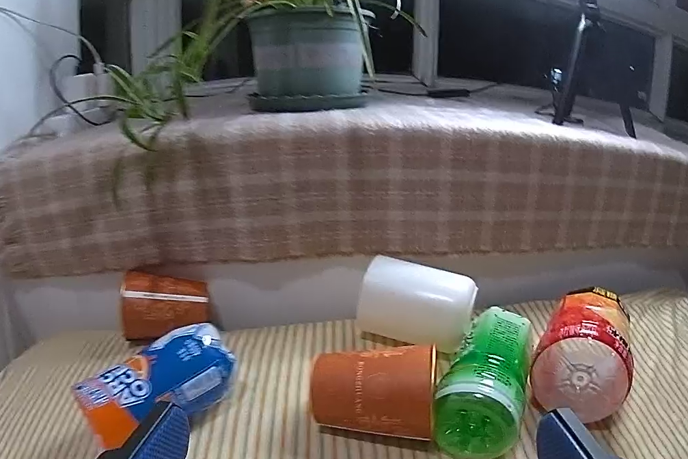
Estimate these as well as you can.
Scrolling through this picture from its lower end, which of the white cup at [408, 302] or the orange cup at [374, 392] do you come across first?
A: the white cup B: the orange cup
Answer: B
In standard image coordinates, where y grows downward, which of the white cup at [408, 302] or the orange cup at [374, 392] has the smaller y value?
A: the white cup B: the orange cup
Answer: A
